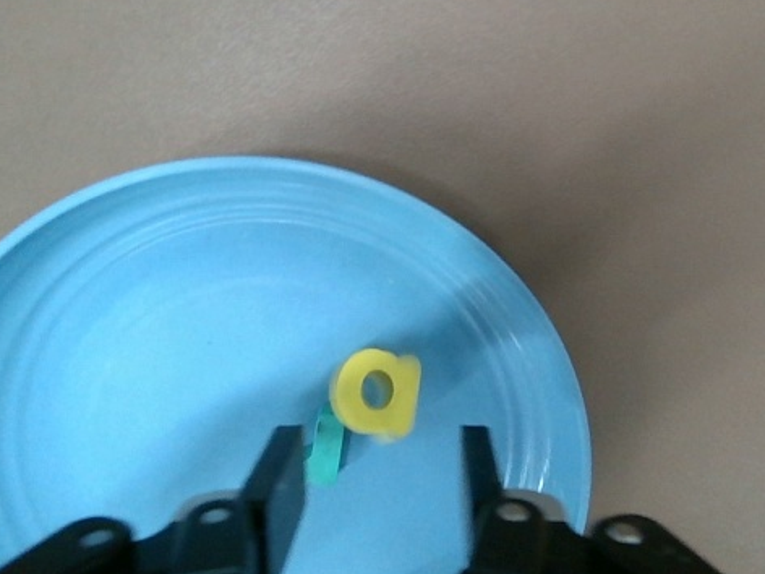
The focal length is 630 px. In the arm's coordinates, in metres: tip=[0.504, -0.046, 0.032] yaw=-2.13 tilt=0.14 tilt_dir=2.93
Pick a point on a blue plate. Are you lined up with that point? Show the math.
Blue plate: at (111, 368)
Spot straight below the gripper: (381, 417)
Gap right in the image: about -0.084 m
Gap up in the image: about 0.011 m
Image right, in the arm's axes = (cos(yaw), sin(yaw)) = (cos(-2.13), sin(-2.13)) = (-0.531, -0.848)
Image up, in the arm's axes = (-sin(yaw), cos(yaw)) = (0.848, -0.531)
Move = gap right * image right + gap up * image up = -0.084 * (-0.531, -0.848) + 0.011 * (0.848, -0.531) = (0.054, 0.065) m
New position = tip + move = (0.504, -0.046) + (0.054, 0.065) = (0.558, 0.019) m
Length of the move = sqrt(0.054^2 + 0.065^2) = 0.085 m
Lined up (within 0.02 m)? 0.085 >= 0.02, so no
